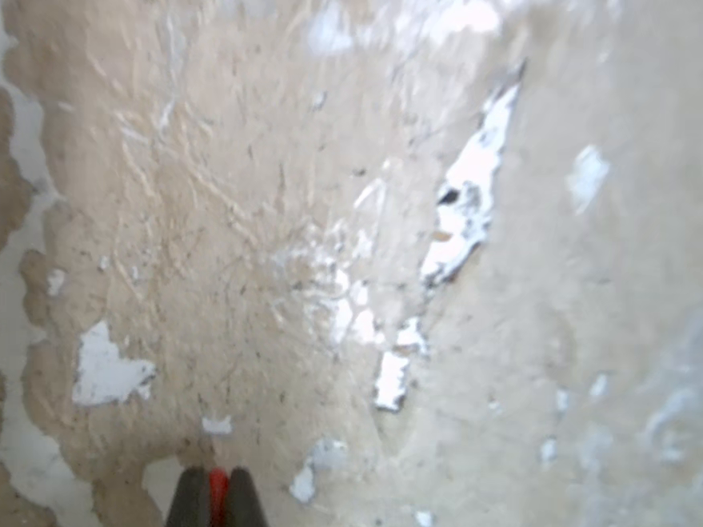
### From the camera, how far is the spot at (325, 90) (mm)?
97 millimetres

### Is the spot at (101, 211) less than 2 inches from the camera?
no

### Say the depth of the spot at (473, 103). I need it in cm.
10.3 centimetres

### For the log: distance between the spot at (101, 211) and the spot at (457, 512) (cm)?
9.0 centimetres

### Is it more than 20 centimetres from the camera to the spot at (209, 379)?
no

